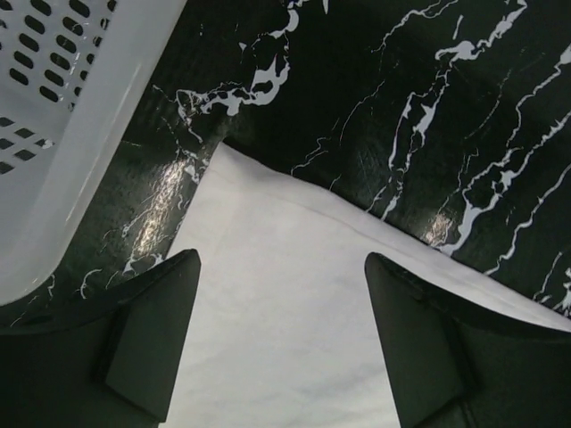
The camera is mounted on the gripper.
Looking at the gripper, is the basket seen at <78, 58> off to its left or its right? Reply in plain English. Left, no doubt.
How far ahead of your fingertips is the basket seen at <78, 58>, counting only the way the gripper faces? Reply in plain English. 94 mm or so.
What advance is still needed to bring the fingertips level with the white cloth seen at <282, 352>? Reply in plain English. Approximately 8 mm.
